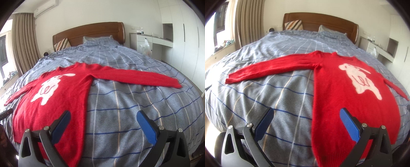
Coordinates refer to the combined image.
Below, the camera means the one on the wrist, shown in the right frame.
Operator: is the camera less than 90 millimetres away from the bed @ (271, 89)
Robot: no
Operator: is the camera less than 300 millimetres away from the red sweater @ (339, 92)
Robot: yes
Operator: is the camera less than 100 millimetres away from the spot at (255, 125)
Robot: yes
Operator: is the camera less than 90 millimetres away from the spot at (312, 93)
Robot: no
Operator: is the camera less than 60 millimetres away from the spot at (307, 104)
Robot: no
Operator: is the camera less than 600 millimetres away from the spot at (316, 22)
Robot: no
